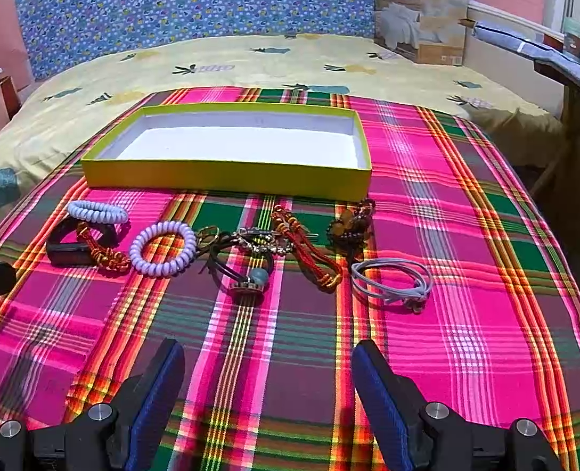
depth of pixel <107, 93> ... 78 cm
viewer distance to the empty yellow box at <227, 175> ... 27 cm
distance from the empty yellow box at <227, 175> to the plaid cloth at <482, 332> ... 23 cm
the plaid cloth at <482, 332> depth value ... 19 cm
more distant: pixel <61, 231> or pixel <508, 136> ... pixel <508, 136>
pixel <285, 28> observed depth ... 136 cm
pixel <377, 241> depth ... 25 cm
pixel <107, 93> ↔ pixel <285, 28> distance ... 97 cm
